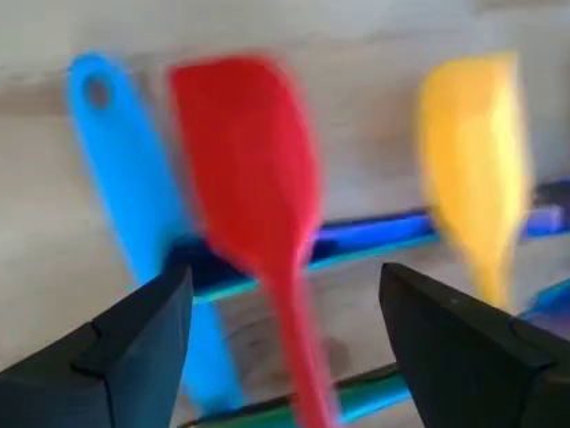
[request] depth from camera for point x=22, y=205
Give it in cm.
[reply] Point x=22, y=205 sits about 13.5 cm away.
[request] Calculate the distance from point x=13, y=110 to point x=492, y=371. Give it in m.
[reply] Around 0.145 m.
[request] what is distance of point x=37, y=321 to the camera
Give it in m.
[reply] About 0.137 m from the camera.
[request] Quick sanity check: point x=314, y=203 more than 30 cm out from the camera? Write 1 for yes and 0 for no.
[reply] 0
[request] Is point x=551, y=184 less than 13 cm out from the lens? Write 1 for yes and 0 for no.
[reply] 0
